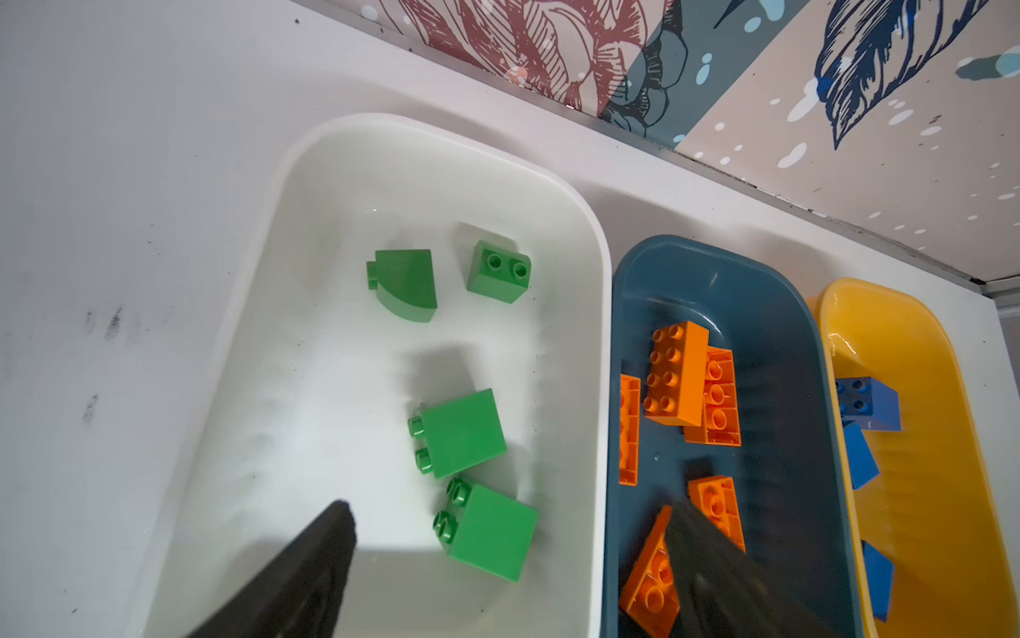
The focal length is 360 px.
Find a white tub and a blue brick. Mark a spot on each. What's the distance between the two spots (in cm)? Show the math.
White tub: pixel (331, 368), depth ≈ 19.5 cm
Blue brick: pixel (869, 402), depth ≈ 29.4 cm
Difference across the image ≈ 39.5 cm
Depth difference = 29.4 − 19.5 = 9.9 cm
Straight-line distance = √(difference across the image² + depth difference²) = √(39.5² + 9.9²) = 40.7 cm
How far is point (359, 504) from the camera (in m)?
0.19
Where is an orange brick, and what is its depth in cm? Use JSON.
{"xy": [674, 402], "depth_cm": 23.2}
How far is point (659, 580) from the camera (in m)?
0.22
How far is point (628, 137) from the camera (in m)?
0.34
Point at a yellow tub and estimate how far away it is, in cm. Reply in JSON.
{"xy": [922, 512], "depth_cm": 29.2}
